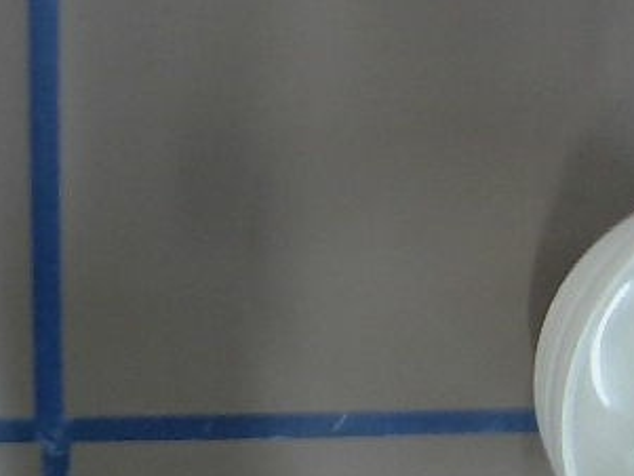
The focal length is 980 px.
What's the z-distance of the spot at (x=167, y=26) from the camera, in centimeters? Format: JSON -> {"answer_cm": 32.2}
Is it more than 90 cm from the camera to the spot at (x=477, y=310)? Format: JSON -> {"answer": false}
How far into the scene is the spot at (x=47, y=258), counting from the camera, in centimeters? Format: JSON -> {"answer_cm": 32.7}
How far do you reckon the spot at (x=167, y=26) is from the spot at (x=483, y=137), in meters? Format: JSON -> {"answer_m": 0.119}
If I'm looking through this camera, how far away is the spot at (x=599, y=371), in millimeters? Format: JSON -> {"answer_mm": 381}
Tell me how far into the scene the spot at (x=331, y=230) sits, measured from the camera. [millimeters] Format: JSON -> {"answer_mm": 348}
